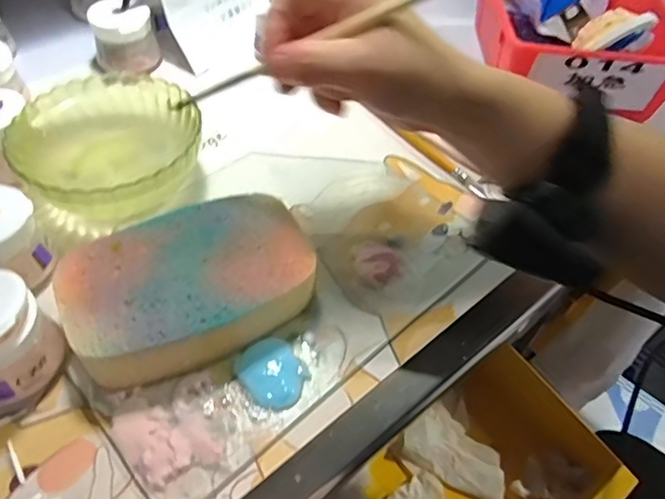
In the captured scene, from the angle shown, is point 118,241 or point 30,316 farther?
point 118,241

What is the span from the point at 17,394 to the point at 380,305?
201 mm

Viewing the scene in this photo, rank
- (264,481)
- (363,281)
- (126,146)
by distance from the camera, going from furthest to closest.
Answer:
(126,146), (363,281), (264,481)

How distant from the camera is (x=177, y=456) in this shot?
0.843 ft

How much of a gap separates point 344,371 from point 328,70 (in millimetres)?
160

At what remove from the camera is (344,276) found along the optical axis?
1.104 ft

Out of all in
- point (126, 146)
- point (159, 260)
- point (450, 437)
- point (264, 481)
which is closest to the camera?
point (264, 481)

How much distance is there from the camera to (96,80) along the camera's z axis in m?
0.386

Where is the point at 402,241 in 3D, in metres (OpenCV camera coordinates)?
(0.047, -0.005, 0.358)

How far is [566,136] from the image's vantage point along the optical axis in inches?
10.76

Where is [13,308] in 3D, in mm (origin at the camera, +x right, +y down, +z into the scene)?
(-152, 28, 250)

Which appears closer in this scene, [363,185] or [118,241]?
[118,241]

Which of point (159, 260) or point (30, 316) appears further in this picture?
point (159, 260)

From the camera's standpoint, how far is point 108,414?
27.3 centimetres

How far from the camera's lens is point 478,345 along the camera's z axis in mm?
325

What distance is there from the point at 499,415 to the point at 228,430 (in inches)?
12.14

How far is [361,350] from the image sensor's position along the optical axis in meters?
0.305

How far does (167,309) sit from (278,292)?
58 mm

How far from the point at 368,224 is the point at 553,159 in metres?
0.131

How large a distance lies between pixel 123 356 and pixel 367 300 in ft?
0.469

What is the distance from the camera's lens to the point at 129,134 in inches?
15.14

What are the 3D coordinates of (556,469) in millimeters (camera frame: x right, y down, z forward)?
(195, 191, 464)

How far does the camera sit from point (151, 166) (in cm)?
37.9
